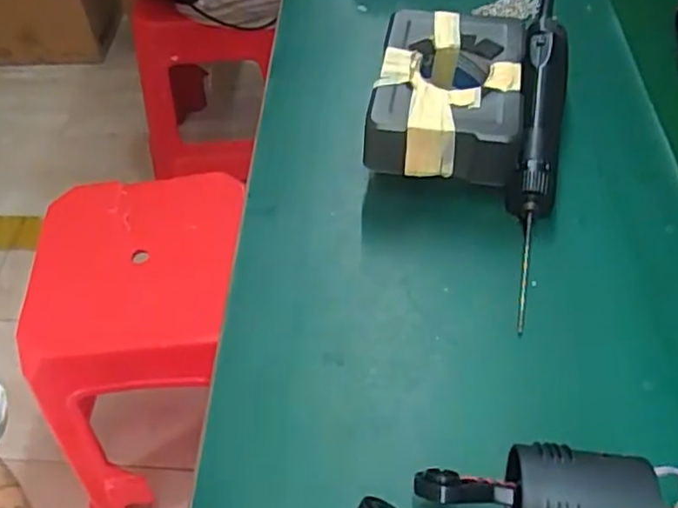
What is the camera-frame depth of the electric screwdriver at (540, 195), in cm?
51.5
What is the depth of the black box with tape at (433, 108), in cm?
53.9
